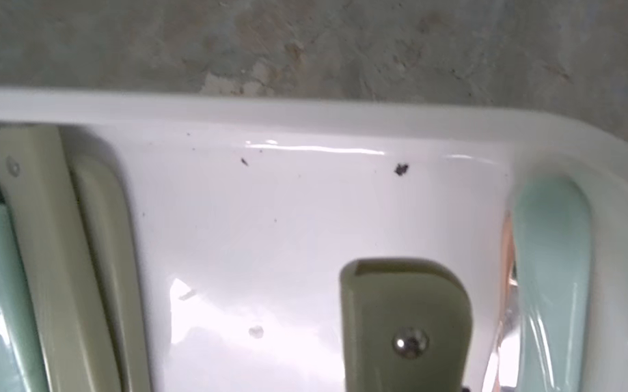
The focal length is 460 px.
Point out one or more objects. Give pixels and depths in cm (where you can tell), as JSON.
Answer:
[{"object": "white storage box", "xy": [225, 110]}, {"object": "teal knife", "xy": [544, 324], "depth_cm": 13.1}, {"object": "olive-green folded fruit knife", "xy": [406, 353]}]

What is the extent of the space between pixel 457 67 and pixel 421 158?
0.093 ft

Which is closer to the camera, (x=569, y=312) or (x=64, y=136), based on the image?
(x=569, y=312)

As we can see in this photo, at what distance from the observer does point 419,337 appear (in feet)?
0.235

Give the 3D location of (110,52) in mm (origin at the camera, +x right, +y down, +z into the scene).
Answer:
(-61, -41, 157)

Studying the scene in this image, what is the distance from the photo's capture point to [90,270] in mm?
169

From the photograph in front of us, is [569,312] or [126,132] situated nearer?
[569,312]

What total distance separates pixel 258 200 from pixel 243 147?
17 millimetres

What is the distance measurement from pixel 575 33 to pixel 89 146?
15.6 cm

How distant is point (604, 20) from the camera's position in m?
0.128

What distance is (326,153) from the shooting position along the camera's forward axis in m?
0.150

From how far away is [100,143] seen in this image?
6.38 inches

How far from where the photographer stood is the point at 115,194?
0.539 feet

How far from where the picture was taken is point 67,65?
0.161 meters

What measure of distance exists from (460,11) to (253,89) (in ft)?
0.221

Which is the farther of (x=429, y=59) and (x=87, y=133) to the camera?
(x=87, y=133)

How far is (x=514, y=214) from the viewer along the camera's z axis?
13.4 cm

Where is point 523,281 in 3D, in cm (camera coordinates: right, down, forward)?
(6.4, 2.4, 13.0)
